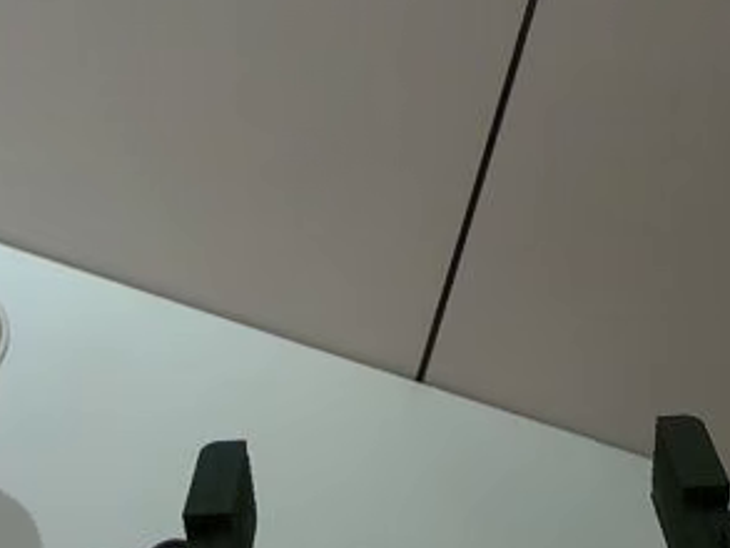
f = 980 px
From the viewpoint of this photo, the spot at pixel 225,110 is 490 mm away.
From where the picture was taken, the spot at pixel 270,6 is about 457 mm away.
In camera coordinates, the spot at pixel 377,18 has a depth of 444 mm.
From where the picture was taken, the spot at pixel 68,11 is about 490 mm away.
Along the camera's viewing axis, the spot at pixel 581,56 is 424 mm out.
Relative to the camera, the spot at pixel 113,310 sits at a depth of 533 mm.
From where the picture was taken, the spot at pixel 663,128 is about 428 mm away.
